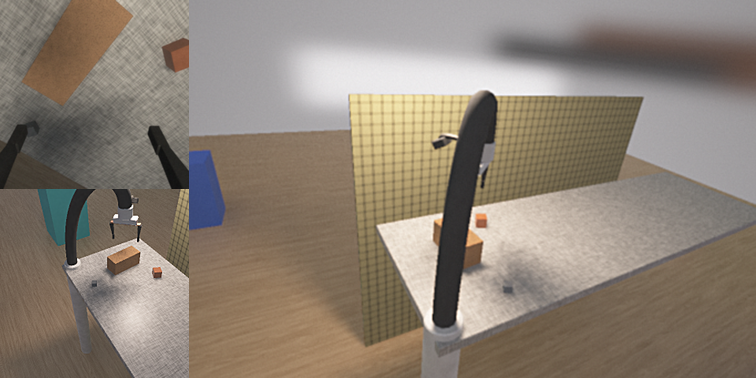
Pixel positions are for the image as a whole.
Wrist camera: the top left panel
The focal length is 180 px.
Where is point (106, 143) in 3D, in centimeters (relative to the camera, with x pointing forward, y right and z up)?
(42.9, 2.9, -11.5)

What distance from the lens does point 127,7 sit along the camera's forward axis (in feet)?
0.965

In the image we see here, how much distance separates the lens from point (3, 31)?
29.5cm

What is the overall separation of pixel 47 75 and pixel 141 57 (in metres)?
0.177

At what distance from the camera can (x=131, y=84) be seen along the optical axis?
360mm

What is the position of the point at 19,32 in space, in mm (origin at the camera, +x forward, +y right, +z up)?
(298, -127, 105)

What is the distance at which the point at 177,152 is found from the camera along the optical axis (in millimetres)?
460

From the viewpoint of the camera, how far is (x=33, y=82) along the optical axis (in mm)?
258

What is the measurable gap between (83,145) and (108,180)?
0.487 feet

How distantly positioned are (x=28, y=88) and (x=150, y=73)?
24.0 centimetres

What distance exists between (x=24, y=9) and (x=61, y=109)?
19.8 centimetres

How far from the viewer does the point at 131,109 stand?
38.9 cm

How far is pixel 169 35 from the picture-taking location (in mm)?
321

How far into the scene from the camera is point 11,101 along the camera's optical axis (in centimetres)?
35.9
